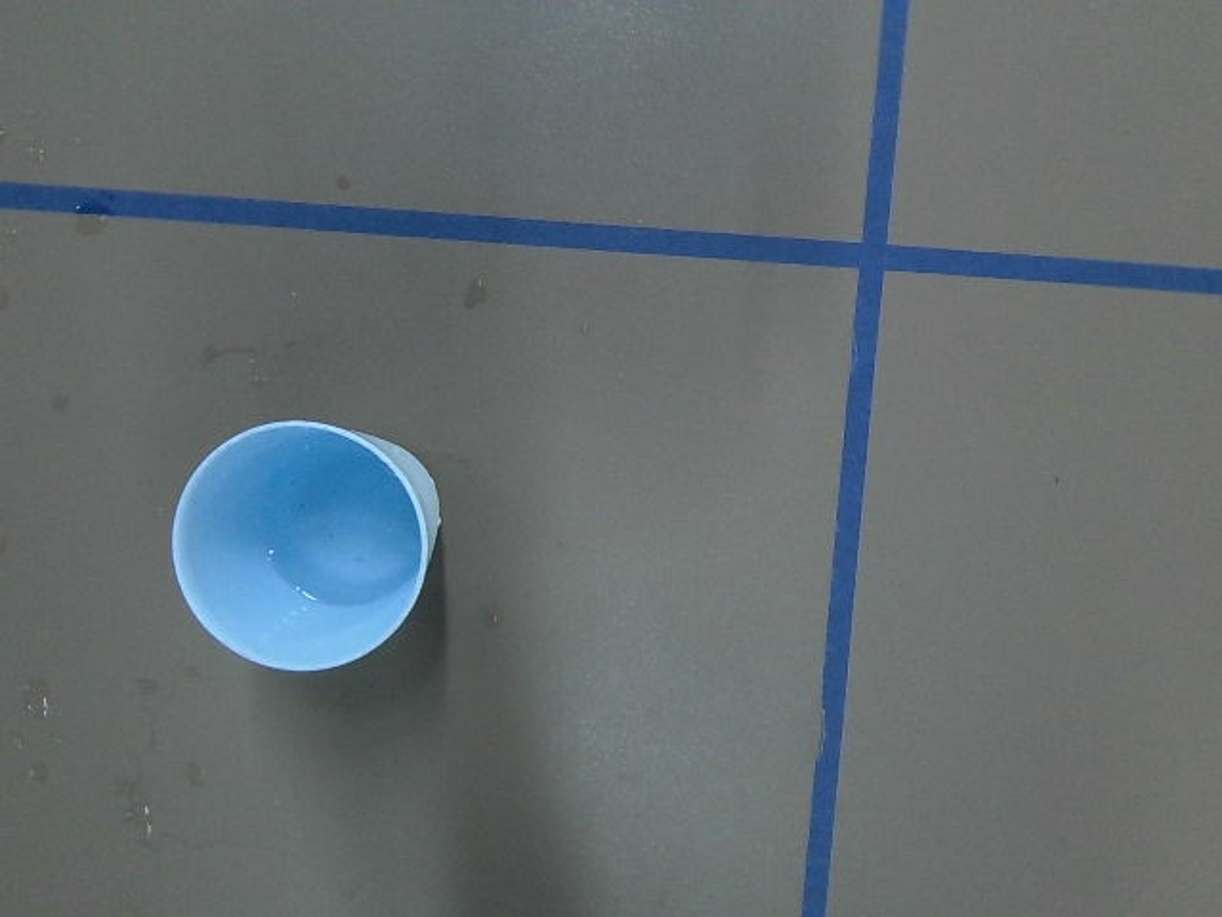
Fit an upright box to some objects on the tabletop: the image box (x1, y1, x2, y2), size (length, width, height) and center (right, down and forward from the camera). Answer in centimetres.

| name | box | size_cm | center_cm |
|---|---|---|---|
| light blue cup | [172, 420, 439, 671] | [7.4, 7.3, 7.8] | [-9.8, 2.4, 30.8] |

